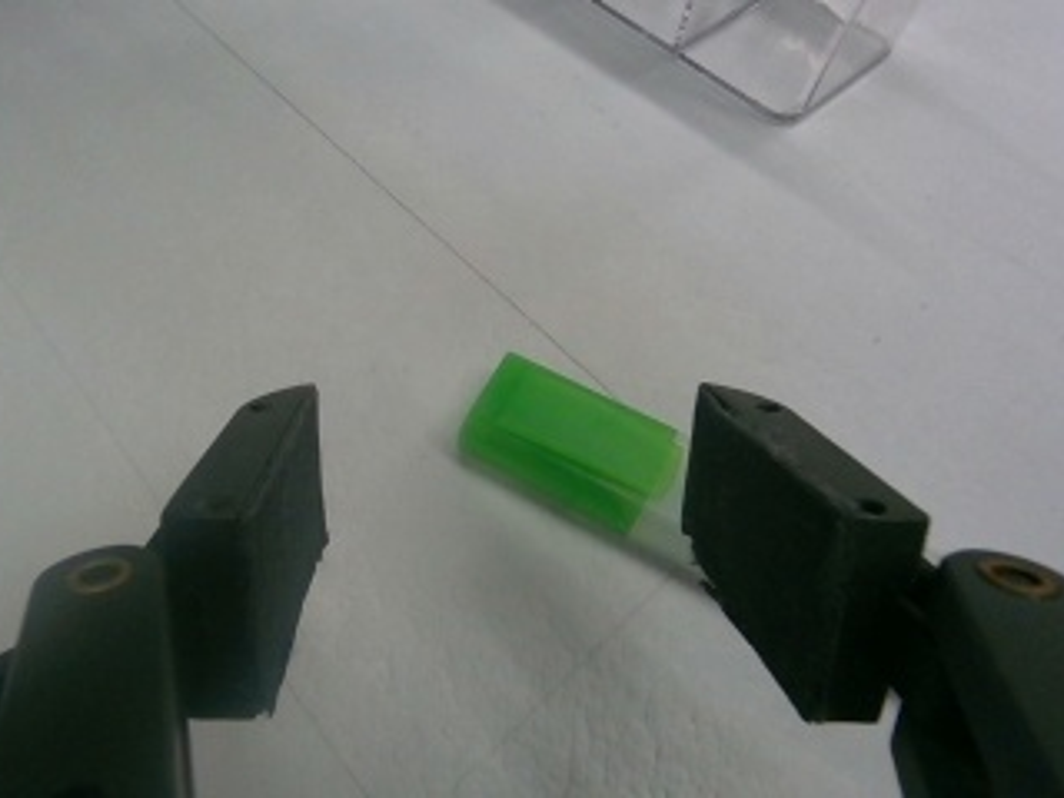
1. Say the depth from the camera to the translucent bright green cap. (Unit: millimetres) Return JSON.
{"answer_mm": 145}
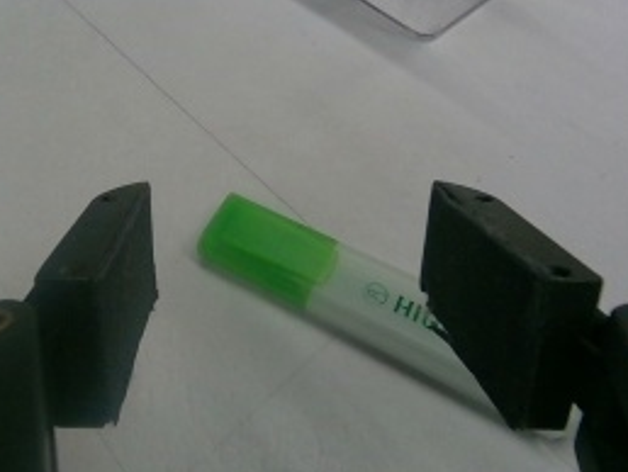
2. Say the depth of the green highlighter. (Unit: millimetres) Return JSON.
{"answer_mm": 159}
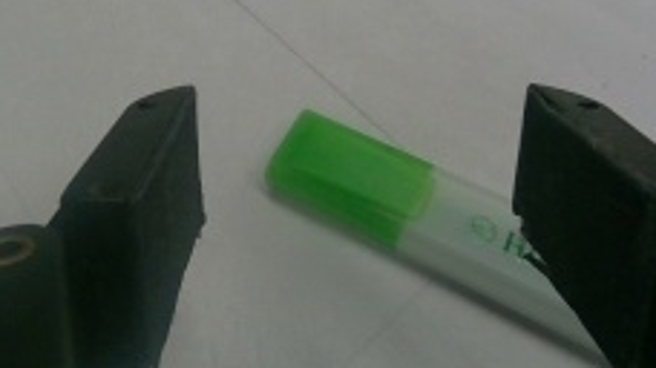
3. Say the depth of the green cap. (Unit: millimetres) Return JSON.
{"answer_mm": 163}
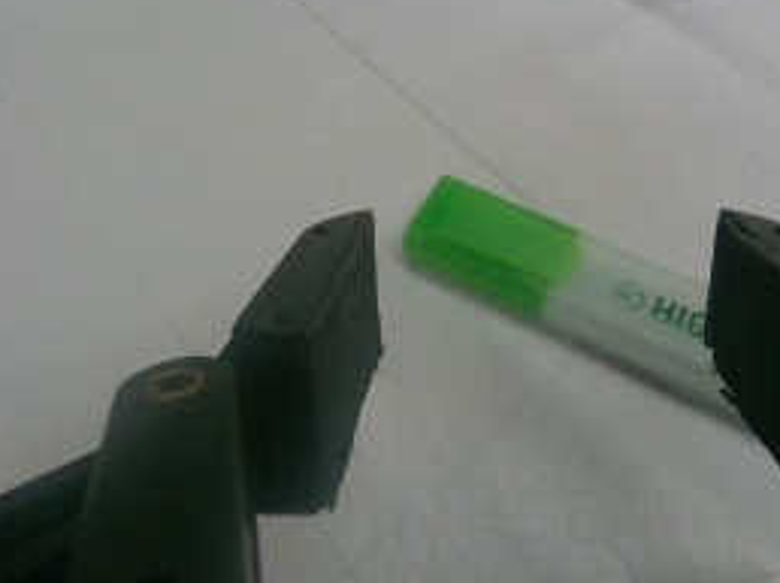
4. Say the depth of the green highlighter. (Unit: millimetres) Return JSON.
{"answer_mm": 155}
